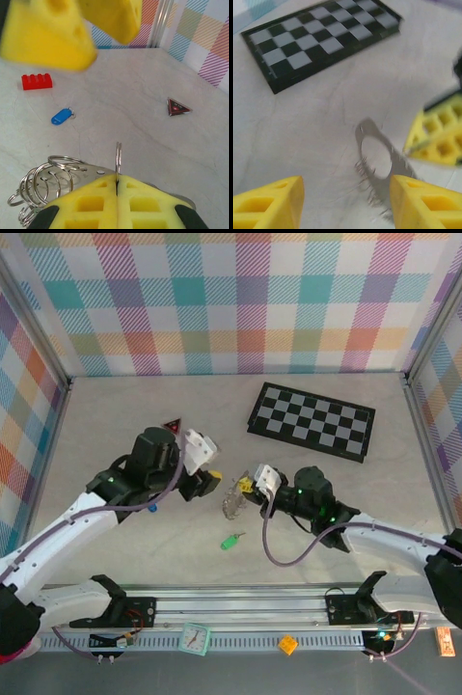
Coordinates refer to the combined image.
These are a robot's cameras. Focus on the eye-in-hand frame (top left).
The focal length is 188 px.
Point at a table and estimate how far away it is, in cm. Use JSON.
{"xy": [193, 158], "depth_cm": 35.1}
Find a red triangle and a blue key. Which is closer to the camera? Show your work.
Red triangle: at (179, 107), depth ≈ 45.7 cm
Blue key: at (62, 116), depth ≈ 36.8 cm
Depths: 36.8 < 45.7
Closer: blue key
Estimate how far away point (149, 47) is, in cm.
82.4
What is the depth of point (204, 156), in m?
0.359
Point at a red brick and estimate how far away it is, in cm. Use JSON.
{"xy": [37, 81], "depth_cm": 42.3}
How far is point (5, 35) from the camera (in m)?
0.066
